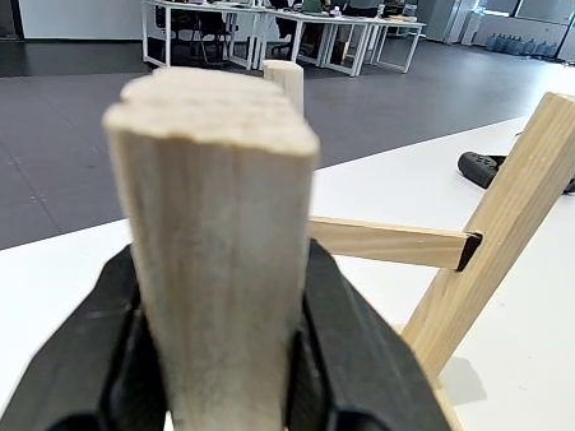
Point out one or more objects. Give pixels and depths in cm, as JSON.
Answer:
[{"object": "crossbar", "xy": [386, 244], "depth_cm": 24.5}]

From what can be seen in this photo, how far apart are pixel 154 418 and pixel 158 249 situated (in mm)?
32

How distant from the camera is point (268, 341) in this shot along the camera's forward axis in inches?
2.43

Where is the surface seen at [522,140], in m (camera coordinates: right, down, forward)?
(0.137, -0.043, 0.246)

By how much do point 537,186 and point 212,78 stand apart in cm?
22.6

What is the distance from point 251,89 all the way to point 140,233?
31mm

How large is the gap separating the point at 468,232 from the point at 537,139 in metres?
0.066

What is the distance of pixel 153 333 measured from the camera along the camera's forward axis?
2.35 inches

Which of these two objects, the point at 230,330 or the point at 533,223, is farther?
the point at 533,223

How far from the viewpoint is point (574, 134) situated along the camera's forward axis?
223 millimetres

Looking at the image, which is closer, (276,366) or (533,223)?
(276,366)

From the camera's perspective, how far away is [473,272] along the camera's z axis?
261mm

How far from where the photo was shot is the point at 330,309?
63 mm

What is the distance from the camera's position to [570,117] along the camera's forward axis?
8.74 inches

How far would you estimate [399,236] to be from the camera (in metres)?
0.245

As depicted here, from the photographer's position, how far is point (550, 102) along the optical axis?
23.3cm

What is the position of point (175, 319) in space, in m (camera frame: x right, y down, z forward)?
(-0.018, 0.016, 0.058)
